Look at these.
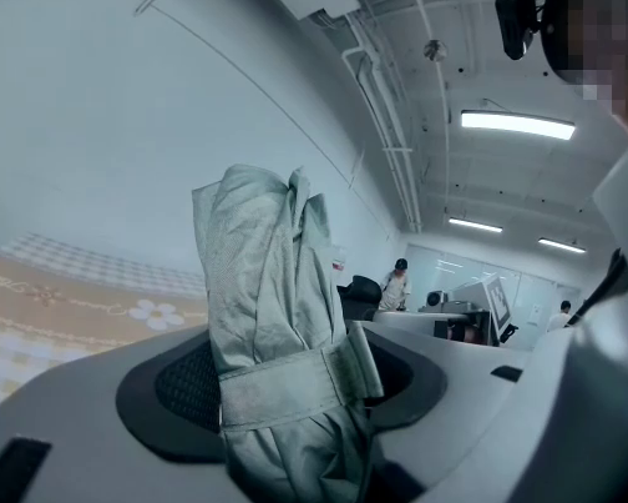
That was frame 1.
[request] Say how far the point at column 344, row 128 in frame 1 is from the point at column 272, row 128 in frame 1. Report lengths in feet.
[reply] 3.8 feet
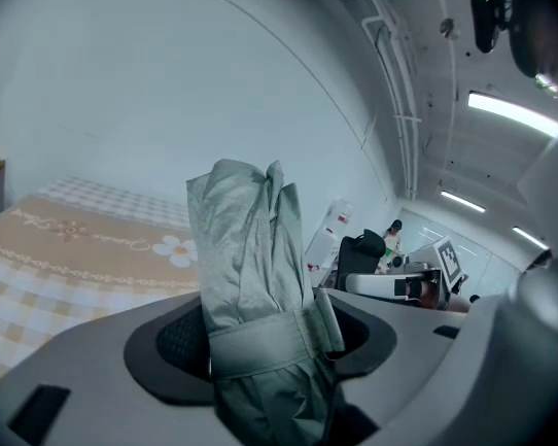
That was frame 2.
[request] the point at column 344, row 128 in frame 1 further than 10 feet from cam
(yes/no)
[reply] no
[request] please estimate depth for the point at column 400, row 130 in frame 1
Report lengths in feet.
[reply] 6.0 feet
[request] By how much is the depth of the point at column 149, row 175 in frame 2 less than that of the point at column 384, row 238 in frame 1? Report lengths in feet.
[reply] 11.0 feet
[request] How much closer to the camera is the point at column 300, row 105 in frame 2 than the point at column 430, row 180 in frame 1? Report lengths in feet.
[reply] 9.5 feet
